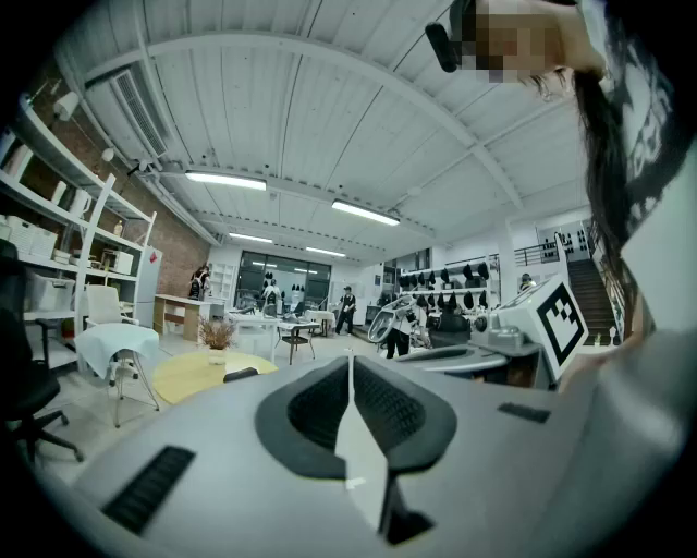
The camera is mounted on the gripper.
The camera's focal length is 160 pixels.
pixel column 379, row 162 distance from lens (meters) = 1.86
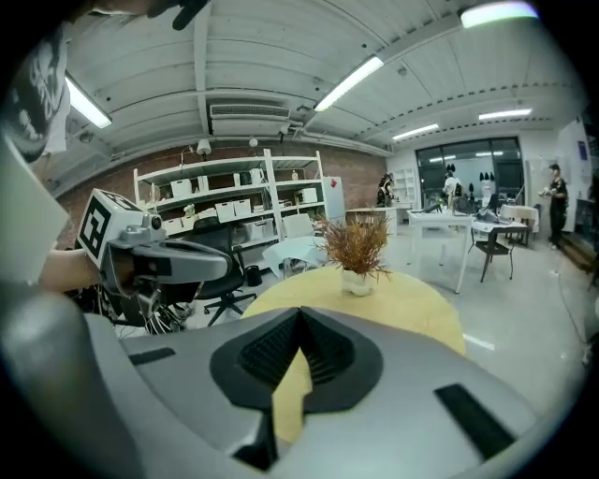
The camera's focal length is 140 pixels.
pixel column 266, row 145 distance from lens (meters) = 2.53
